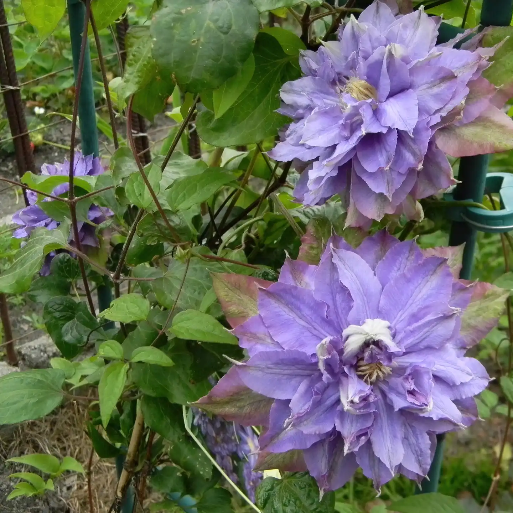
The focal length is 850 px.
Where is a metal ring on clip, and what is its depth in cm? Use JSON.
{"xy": [512, 225], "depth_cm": 40.0}
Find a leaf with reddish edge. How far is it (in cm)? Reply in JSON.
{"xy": [481, 135], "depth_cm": 32.9}
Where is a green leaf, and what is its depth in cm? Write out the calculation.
Position in the image: (253, 99)
Edges: (222, 145), (284, 52)
Size in the image = √((284 - 222)² + (145 - 52)²) = 112 px
Physical size ≈ 4.8 cm
Depth = focal length × physical size / size in the image = 850 × 4.8 / 112 = 36.4 cm
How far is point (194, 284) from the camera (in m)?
0.388
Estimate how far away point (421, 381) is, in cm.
31.9
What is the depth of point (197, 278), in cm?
38.9
